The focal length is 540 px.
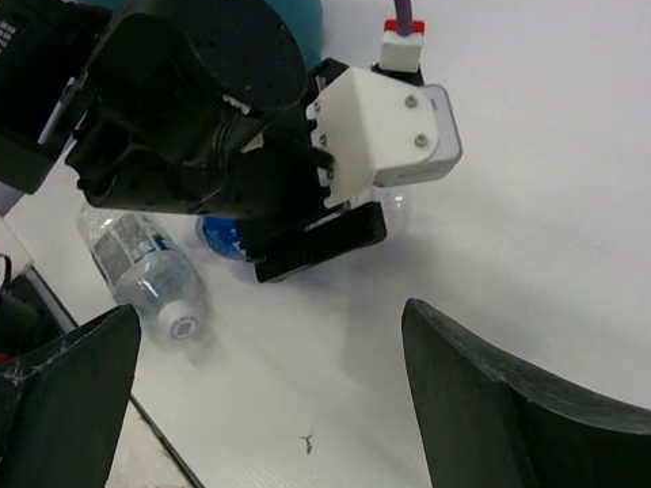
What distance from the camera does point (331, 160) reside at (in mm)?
275

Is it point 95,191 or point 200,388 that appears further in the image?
point 200,388

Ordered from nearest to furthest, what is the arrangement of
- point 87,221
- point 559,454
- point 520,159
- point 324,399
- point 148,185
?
point 559,454 < point 148,185 < point 324,399 < point 520,159 < point 87,221

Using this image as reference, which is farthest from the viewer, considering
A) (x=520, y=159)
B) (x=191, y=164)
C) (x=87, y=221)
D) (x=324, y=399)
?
(x=87, y=221)

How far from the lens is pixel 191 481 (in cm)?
37.6

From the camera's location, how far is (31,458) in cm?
8.5

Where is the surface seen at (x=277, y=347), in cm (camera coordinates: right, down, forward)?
(-3.7, 7.9, 40.6)

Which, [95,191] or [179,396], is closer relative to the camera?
[95,191]

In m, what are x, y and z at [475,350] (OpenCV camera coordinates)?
(0.029, 0.021, 0.106)

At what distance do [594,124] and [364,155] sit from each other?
0.234 metres

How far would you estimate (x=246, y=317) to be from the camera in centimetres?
43.4

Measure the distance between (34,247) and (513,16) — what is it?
0.574 meters

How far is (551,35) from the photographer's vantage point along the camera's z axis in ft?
1.505

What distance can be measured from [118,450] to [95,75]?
326mm

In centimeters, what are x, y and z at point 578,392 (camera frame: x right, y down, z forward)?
(4.0, 2.4, 8.7)

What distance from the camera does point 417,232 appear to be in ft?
1.342

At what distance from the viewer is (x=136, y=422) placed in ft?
1.385

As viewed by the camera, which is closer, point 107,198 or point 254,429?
point 107,198

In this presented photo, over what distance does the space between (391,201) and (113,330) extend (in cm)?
33.1

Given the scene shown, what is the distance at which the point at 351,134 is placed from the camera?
25.7cm

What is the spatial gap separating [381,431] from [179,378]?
177 millimetres

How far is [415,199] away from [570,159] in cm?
11.2

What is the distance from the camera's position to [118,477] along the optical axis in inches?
15.75
